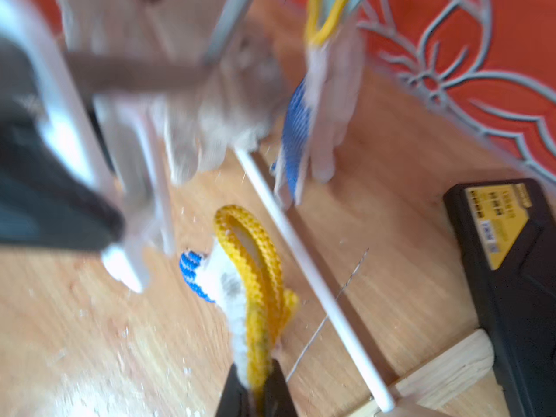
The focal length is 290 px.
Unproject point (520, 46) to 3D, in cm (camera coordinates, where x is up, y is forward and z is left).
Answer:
(15.1, 31.4, -24.1)

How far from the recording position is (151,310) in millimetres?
298

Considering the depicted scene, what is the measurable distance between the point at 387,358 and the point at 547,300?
0.489 feet

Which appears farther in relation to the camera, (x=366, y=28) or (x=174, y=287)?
(x=366, y=28)

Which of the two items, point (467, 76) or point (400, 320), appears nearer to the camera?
point (400, 320)

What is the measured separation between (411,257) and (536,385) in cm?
13.0

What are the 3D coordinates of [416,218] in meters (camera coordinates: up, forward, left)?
(-0.010, 0.337, -0.151)

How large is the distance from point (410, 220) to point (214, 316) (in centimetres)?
23.2

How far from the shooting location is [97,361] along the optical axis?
0.918 ft

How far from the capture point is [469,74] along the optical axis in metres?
0.363

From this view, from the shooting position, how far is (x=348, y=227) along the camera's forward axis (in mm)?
332

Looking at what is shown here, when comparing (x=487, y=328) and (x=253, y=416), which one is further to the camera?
(x=487, y=328)

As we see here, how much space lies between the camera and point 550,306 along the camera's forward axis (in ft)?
0.928

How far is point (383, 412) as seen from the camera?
258mm

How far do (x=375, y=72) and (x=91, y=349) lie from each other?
1.512 ft

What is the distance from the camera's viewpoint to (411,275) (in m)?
0.315

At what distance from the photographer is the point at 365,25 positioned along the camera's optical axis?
41.6 cm
